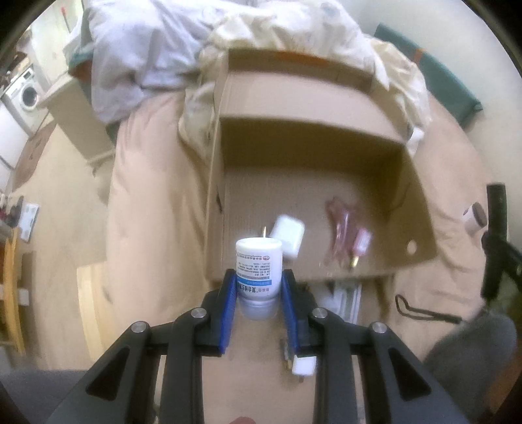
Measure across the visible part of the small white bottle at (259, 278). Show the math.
Physical span: about 2.4 cm
Edges: (237, 278), (281, 278)
Span in pixels = 281 - 237 = 44 px
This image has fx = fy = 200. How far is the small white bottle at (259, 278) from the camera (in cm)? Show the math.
Distance = focal length * physical span / span in pixels = 200 * 2.4 / 44 = 10.9 cm
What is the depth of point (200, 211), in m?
0.28
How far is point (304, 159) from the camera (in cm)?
29.5
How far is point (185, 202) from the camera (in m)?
0.28
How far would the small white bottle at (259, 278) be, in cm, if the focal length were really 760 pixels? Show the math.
Distance = focal length * physical span / span in pixels = 760 * 2.4 / 44 = 41.5 cm
